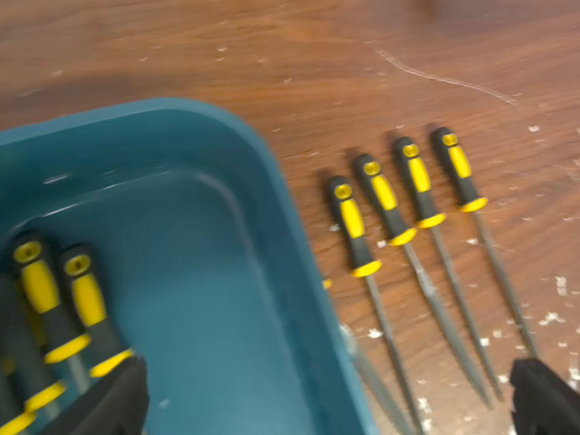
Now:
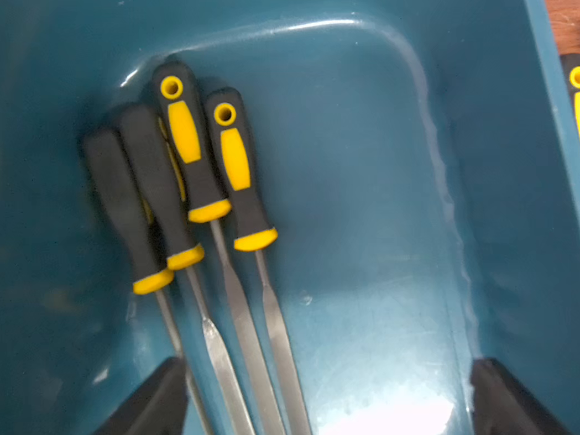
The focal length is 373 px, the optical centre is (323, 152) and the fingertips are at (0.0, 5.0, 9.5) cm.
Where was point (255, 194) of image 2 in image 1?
[109, 324]
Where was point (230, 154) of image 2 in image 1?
[83, 296]
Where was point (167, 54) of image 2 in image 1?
[23, 223]
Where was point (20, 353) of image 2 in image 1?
out of view
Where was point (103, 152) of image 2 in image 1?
out of view
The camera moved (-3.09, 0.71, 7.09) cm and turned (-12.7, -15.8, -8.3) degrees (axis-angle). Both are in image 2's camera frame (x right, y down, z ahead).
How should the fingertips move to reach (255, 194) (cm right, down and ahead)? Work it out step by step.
Match in image 1: (109, 324)
Lens distortion: small
With the camera's turn undone = (109, 324) rotated by (12.7, 15.8, 8.3) degrees = (225, 199)
Shift in x = 225 - 255 = -30 px
Pixels from centre = 225 - 323 = -98 px
Depth = (focal length * move right - pixels from centre * move ahead) / shift = (373 * (-3.09) - (-98) * 7.09) / (-30) = (-1152.57 - (-694.82)) / (-30) = -457.75 / (-30) = 15.3 cm
Right of the camera = (x - centre x) * depth / focal length = (255 - 323) * 15.3 / 373 = -2.8 cm
Down from the camera = (y - centre y) * depth / focal length = (194 - 152) * 15.3 / 373 = 1.7 cm
Offset = (right, down, depth) - fingertips = (-2.8, 1.7, 15.3) - (0.0, 5.0, 9.5) = (-2.8, -3.3, 5.8) cm
Between the fingers? no
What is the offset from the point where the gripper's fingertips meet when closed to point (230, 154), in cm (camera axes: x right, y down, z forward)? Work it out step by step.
Match in image 1: (83, 296)
Lens distortion: small
With the camera's turn undone = (83, 296) rotated by (12.7, 15.8, 8.3) degrees = (207, 173)
Shift in x = 207 - 230 = -23 px
Pixels from centre = 207 - 323 = -116 px
Depth = (focal length * move right - pixels from centre * move ahead) / shift = (373 * (-3.09) - (-116) * 7.09) / (-23) = (-1152.57 - (-822.44)) / (-23) = -330.13 / (-23) = 14.4 cm
Right of the camera = (x - centre x) * depth / focal length = (230 - 323) * 14.4 / 373 = -3.6 cm
Down from the camera = (y - centre y) * depth / focal length = (154 - 152) * 14.4 / 373 = 0.1 cm
Offset = (right, down, depth) - fingertips = (-3.6, 0.1, 14.4) - (0.0, 5.0, 9.5) = (-3.6, -4.9, 4.9) cm
Between the fingers? no
